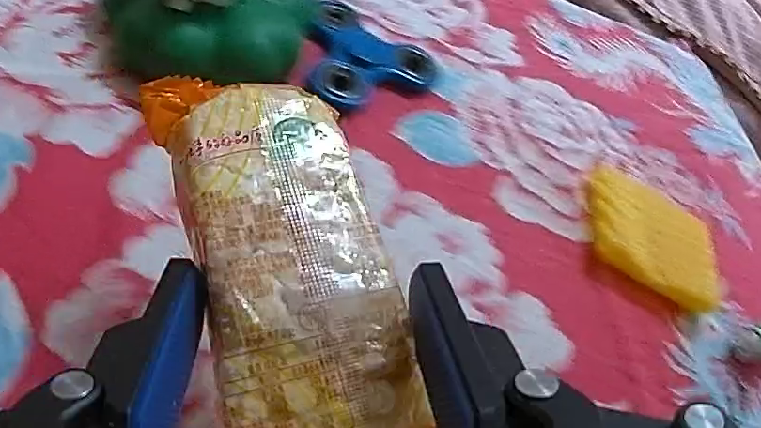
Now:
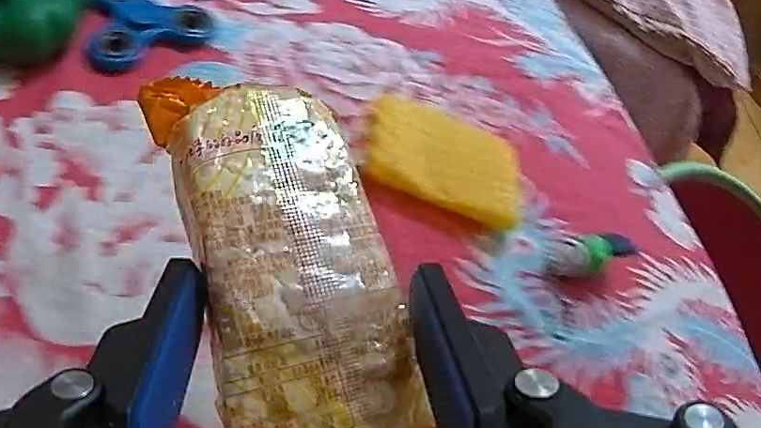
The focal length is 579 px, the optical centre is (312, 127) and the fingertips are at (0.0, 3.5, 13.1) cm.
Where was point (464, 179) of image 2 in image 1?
[676, 263]
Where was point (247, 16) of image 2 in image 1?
[461, 63]
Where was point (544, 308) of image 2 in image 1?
[727, 392]
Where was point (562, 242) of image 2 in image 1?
[745, 329]
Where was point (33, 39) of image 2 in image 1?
[257, 65]
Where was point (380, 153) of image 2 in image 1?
[610, 231]
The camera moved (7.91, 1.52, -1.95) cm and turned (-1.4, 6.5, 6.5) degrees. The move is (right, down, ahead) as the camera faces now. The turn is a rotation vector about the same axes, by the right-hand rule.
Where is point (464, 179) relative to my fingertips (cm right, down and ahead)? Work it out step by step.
In image 1: (676, 263)
Lens distortion: too large to triangulate
Estimated depth ≈ 27.0 cm
Right of the camera ≈ 7.3 cm
Down from the camera ≈ 2.5 cm
From the fingertips = (right, down, depth) - fingertips = (7.3, 2.5, 27.0) - (0.0, 3.5, 13.1) = (7.3, -1.0, 13.9) cm
Would the fingertips close on that exact spot? no
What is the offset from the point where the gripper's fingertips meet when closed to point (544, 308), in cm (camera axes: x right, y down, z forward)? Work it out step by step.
In image 1: (727, 392)
Lens distortion: too large to triangulate
Estimated depth ≈ 24.8 cm
Right of the camera ≈ 10.9 cm
Down from the camera ≈ 8.5 cm
From the fingertips = (right, down, depth) - fingertips = (10.9, 8.5, 24.8) - (0.0, 3.5, 13.1) = (10.9, 5.0, 11.7) cm
Would the fingertips close on that exact spot? no
